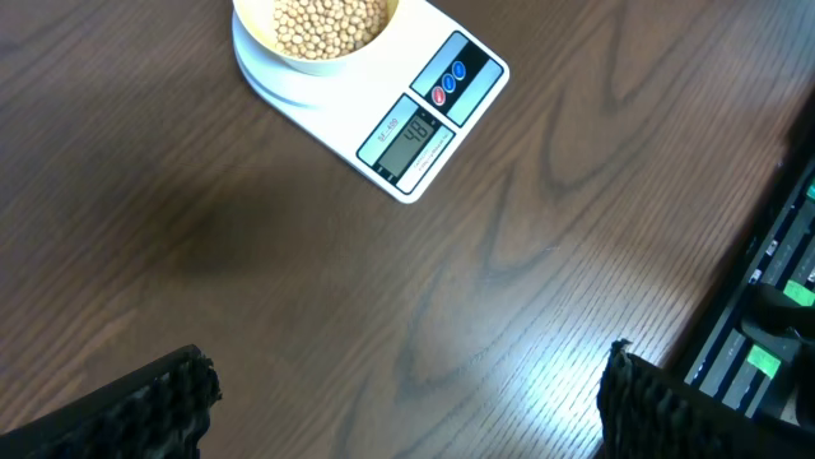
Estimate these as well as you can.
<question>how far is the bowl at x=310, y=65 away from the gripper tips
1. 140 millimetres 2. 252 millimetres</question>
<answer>2. 252 millimetres</answer>
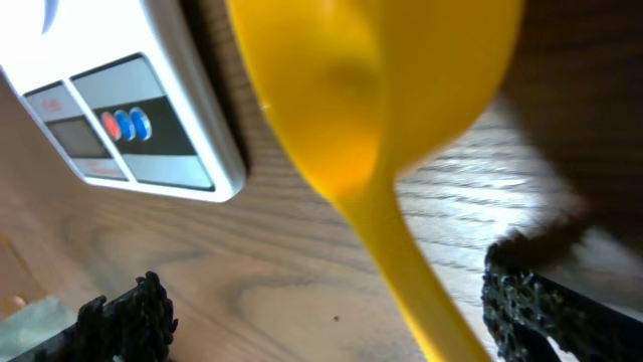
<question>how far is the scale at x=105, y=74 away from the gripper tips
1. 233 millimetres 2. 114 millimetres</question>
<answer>2. 114 millimetres</answer>
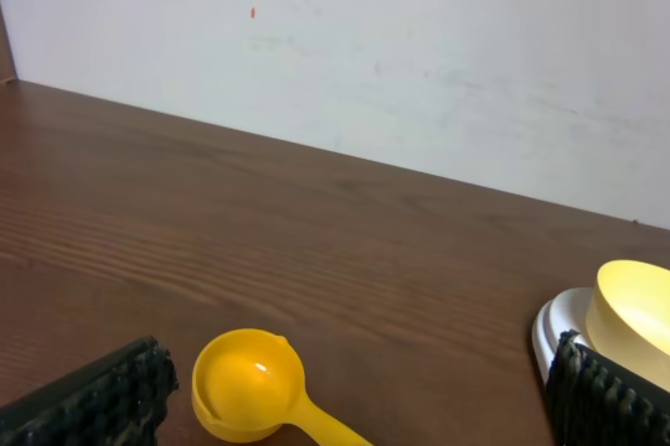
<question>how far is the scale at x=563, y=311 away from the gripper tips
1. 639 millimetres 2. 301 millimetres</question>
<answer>2. 301 millimetres</answer>
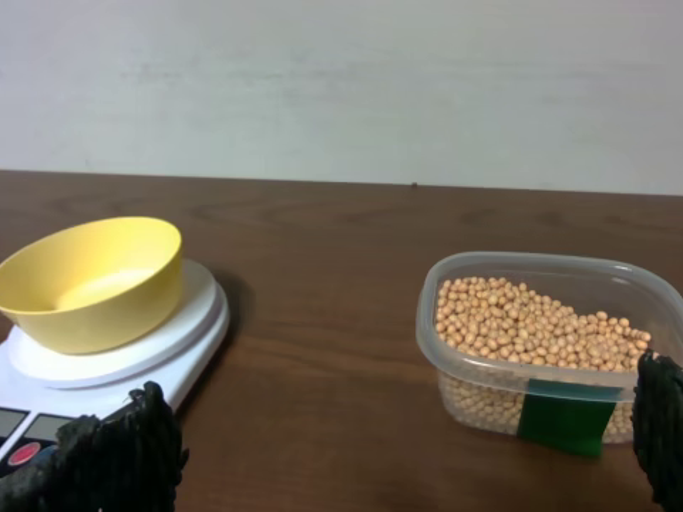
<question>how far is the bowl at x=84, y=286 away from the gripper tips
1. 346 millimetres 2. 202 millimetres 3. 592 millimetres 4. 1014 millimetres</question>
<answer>1. 346 millimetres</answer>
